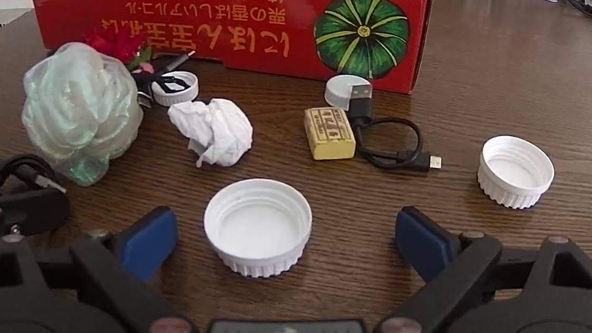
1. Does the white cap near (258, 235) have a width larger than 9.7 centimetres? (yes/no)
No
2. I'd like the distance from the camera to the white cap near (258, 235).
I'd estimate 148 millimetres.
